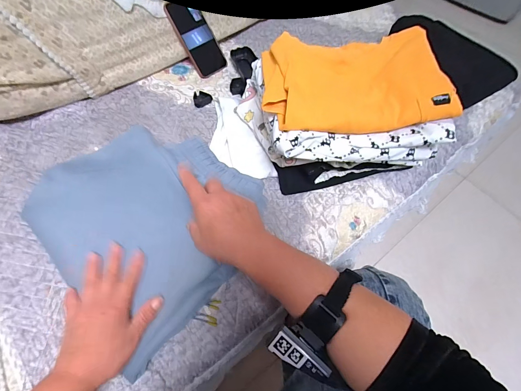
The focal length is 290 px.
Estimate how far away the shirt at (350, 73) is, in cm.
44.8
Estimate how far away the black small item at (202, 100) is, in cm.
60.9
